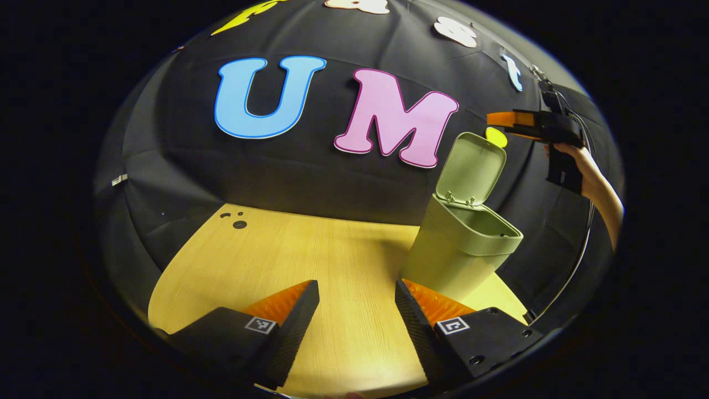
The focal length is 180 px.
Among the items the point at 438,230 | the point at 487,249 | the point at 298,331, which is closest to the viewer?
the point at 298,331

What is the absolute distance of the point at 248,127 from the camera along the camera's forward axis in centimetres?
42.0

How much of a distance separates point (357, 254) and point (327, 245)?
10.5 centimetres

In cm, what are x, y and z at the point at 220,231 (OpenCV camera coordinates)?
(-46.9, 10.7, 48.9)

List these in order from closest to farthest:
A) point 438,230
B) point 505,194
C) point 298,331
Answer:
point 298,331, point 438,230, point 505,194

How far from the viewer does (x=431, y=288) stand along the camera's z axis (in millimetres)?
348

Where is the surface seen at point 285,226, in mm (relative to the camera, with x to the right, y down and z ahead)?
(-253, 90, 611)

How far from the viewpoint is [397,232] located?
717 mm

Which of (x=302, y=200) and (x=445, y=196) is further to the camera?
(x=302, y=200)

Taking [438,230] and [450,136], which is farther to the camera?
[450,136]

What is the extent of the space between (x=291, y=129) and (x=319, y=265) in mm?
462

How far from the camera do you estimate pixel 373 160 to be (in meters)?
0.559

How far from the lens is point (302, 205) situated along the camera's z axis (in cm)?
65.7

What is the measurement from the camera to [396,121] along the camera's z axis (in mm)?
482

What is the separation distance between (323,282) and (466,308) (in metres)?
0.409

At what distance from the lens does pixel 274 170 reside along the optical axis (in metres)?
0.551

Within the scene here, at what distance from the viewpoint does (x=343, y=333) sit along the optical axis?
0.291 m

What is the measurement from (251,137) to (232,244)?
0.385 metres

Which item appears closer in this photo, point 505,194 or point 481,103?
point 481,103

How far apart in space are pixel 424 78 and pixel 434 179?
0.415m

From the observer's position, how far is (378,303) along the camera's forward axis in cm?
38.9

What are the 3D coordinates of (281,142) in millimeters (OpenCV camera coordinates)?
(-226, -221, 487)

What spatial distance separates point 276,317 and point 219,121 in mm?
607
